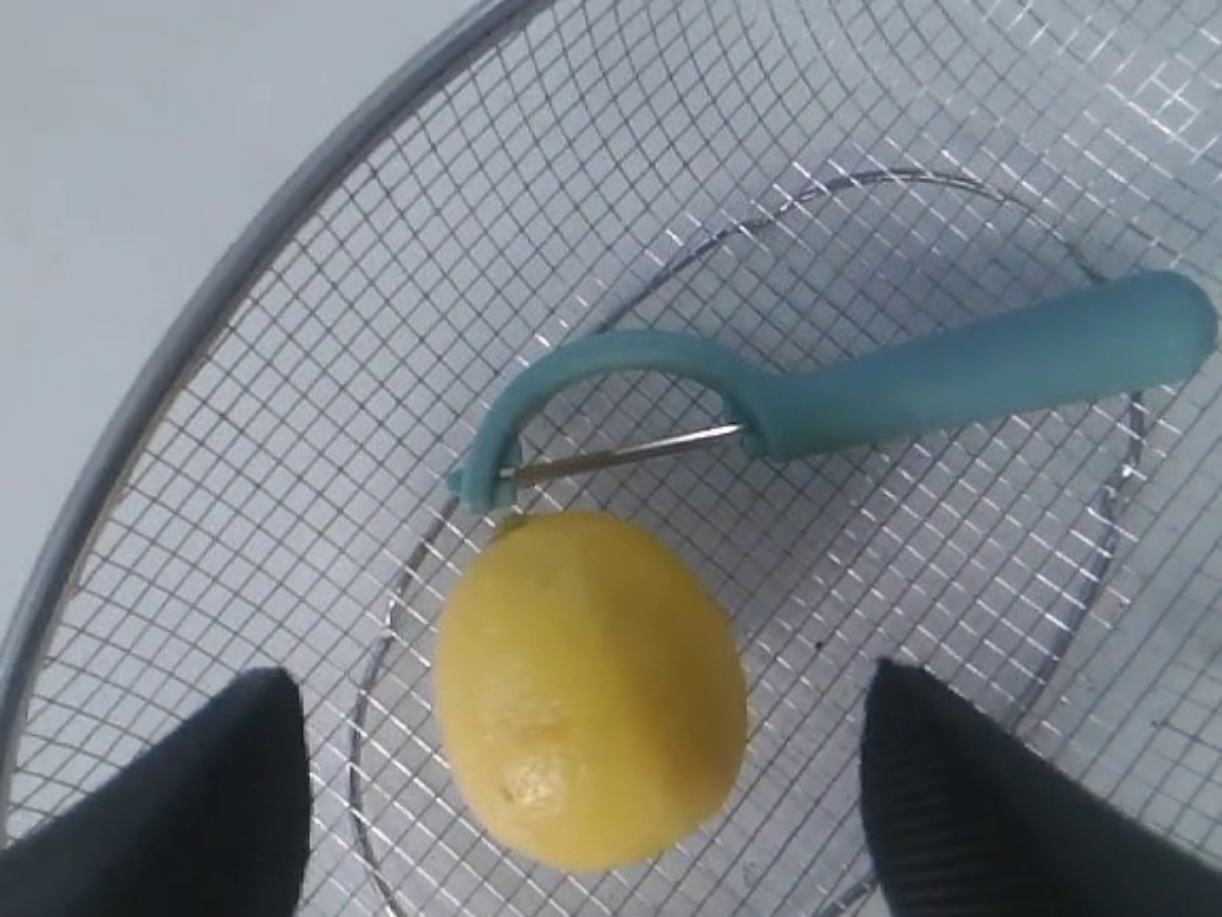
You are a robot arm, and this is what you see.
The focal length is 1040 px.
If the photo were read like a map with north at the top, which of the teal peeler or the lemon would be further south?
(A) the lemon (B) the teal peeler
(A)
Of the two sideways gaps around the teal peeler, is the gap to the left border the larger one?
(A) no (B) yes
(B)
If the image is read out row by row starting from the top, is the lemon reached before the teal peeler?
(A) yes (B) no
(B)
Suppose the teal peeler and the lemon swapped spots. In the image, which side of the lemon would the teal peeler then be on: right or left?
(A) left (B) right
(A)
